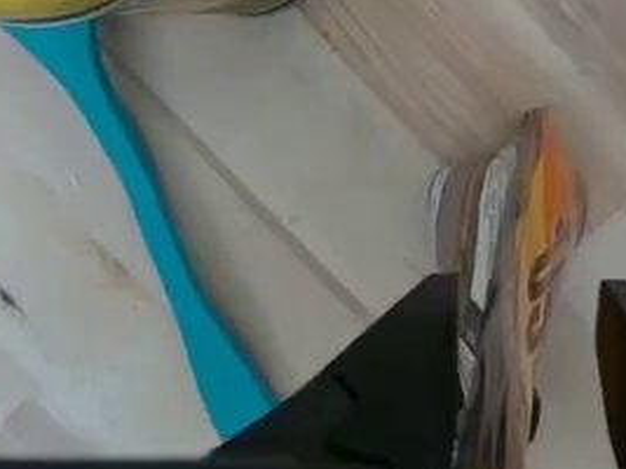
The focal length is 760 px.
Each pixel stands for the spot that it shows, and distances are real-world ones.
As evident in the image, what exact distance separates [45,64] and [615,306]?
0.16m

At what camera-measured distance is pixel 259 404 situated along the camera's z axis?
0.23 meters

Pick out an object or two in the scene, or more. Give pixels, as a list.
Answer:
- thin packet (509, 223)

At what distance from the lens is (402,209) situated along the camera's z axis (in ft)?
0.68

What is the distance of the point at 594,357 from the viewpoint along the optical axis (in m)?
0.21

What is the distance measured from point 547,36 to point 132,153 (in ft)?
0.37

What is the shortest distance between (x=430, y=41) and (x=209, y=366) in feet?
0.36

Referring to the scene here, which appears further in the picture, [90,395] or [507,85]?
[90,395]

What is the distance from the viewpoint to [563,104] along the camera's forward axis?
18.9 cm

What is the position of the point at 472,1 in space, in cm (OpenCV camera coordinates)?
(4.1, -6.0, 18.8)

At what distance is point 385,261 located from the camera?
21.3 cm

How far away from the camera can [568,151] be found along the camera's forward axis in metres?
0.19

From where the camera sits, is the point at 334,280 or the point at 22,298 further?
the point at 22,298

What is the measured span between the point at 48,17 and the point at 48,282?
143 millimetres

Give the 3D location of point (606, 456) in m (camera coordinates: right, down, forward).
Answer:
(0.085, 0.065, 0.213)

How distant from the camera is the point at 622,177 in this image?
0.626 feet

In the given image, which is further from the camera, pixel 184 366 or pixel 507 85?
pixel 184 366

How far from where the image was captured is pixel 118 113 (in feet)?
0.69
